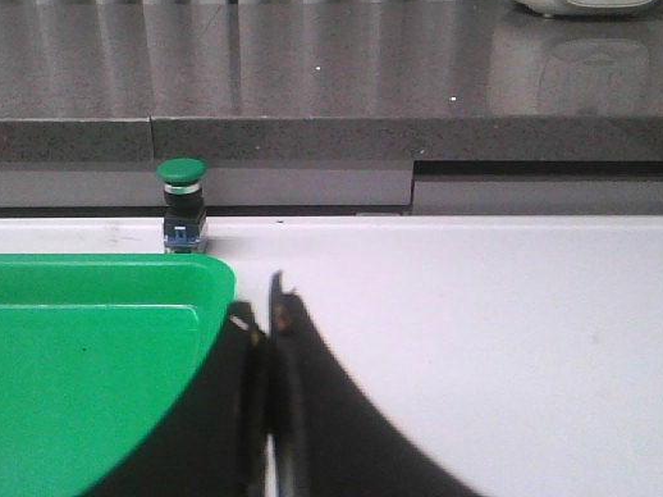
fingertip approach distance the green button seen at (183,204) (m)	0.340
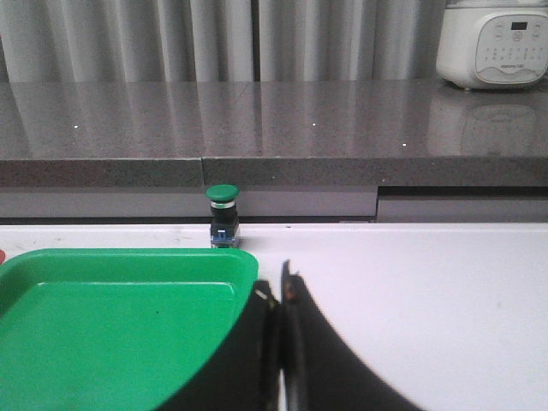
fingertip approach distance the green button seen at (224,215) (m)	0.341
